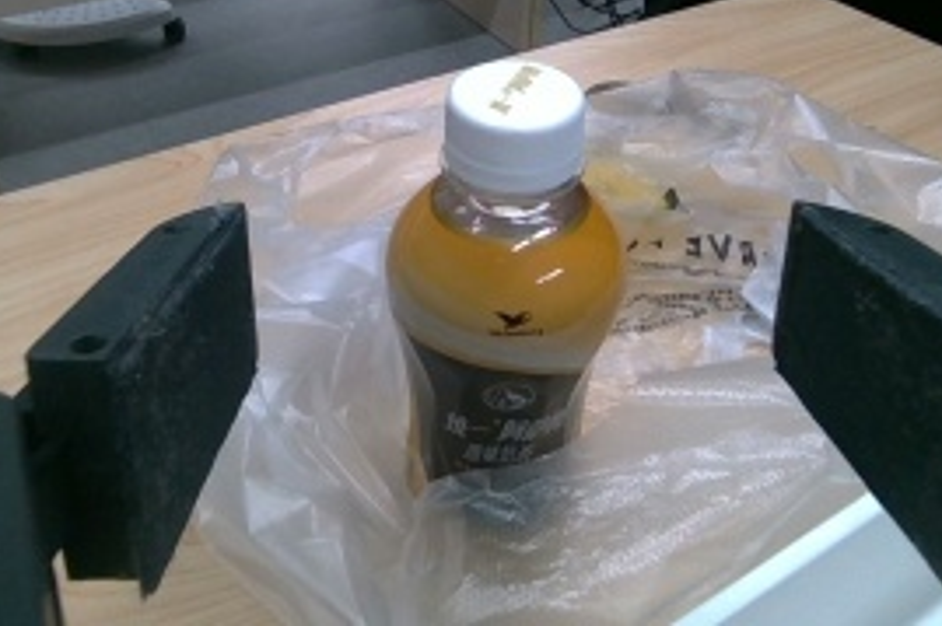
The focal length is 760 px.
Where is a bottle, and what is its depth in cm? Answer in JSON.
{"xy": [502, 250], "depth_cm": 16.7}
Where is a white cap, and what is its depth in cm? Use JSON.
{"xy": [513, 117], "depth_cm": 15.5}
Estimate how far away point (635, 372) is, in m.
0.30
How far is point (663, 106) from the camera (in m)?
0.32
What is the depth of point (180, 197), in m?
0.41
